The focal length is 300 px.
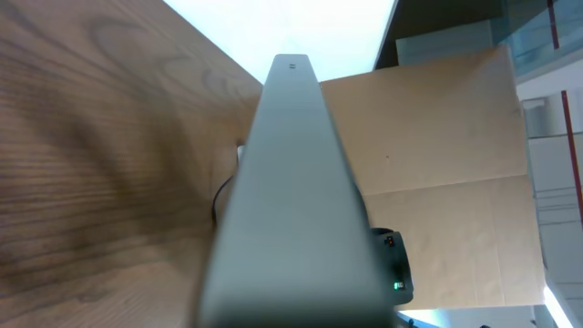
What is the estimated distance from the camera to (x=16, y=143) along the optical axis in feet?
0.678

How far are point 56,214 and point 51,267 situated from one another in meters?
0.039

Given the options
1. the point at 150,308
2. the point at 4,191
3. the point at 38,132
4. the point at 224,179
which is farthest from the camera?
the point at 224,179

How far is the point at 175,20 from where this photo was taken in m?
0.458

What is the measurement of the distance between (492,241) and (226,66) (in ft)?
3.152

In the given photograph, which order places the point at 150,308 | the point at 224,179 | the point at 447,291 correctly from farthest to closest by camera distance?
the point at 447,291 > the point at 224,179 > the point at 150,308

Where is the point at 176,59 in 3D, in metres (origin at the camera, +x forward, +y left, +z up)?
(0.444, 0.178, 0.158)

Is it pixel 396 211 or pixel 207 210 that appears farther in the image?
pixel 396 211

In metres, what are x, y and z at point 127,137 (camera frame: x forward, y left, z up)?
(0.316, 0.180, 0.029)

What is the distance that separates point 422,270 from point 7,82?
1.089 m

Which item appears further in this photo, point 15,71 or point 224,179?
point 224,179

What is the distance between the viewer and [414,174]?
0.991 m

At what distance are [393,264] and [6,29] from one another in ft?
1.154

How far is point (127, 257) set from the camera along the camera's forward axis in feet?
0.957

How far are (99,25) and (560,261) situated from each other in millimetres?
4318

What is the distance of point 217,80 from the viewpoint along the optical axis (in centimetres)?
59.1

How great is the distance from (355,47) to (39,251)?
76.1cm

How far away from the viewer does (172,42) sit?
0.439 metres

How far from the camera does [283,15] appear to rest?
0.541 meters

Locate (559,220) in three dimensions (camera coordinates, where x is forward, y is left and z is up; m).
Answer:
(3.124, -2.830, -0.604)

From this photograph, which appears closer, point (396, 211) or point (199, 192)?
point (199, 192)

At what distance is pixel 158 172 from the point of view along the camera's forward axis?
14.21 inches

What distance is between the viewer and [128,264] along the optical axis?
292mm
